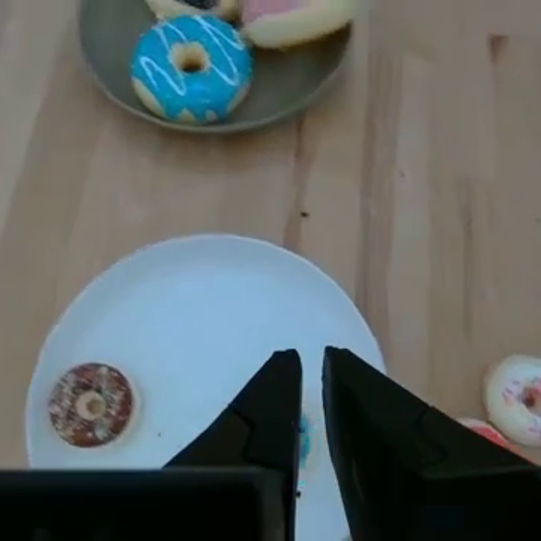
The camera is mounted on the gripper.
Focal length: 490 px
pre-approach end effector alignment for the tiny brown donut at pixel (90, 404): 10.5 cm to the left, then 10.4 cm down.
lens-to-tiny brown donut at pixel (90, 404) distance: 27.0 cm.
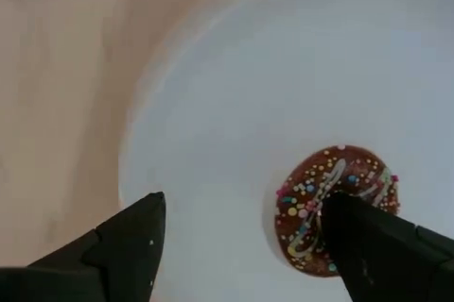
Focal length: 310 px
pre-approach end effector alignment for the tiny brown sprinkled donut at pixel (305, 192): 2.1 cm to the right, then 0.6 cm up.
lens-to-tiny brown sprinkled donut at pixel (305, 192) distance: 10.0 cm.
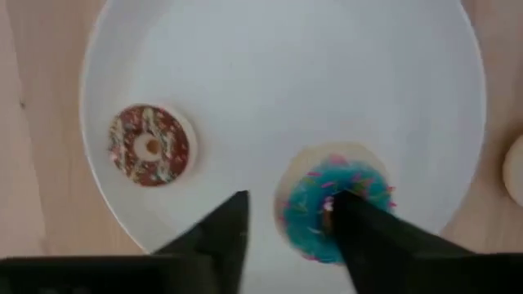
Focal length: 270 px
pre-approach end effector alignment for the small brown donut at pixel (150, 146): 7.1 cm to the left, then 0.8 cm up.
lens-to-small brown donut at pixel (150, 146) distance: 14.2 cm.
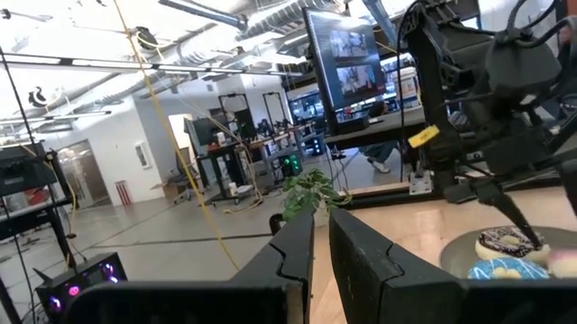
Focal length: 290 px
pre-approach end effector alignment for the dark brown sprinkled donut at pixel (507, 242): 27.9 cm to the right, then 17.5 cm down.
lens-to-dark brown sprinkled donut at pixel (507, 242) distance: 38.7 cm.
